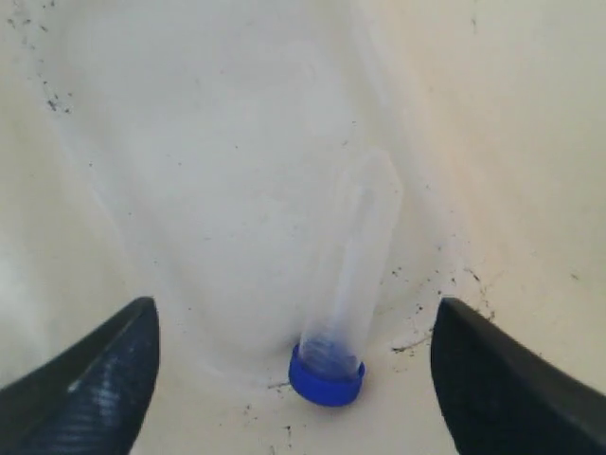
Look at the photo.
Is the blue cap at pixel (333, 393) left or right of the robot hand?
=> right
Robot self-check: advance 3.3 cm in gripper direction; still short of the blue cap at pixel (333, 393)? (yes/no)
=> Yes.
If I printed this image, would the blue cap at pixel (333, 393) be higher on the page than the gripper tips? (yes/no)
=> No.
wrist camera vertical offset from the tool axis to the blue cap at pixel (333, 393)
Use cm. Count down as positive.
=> 7.6
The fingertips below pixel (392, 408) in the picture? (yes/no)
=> No.
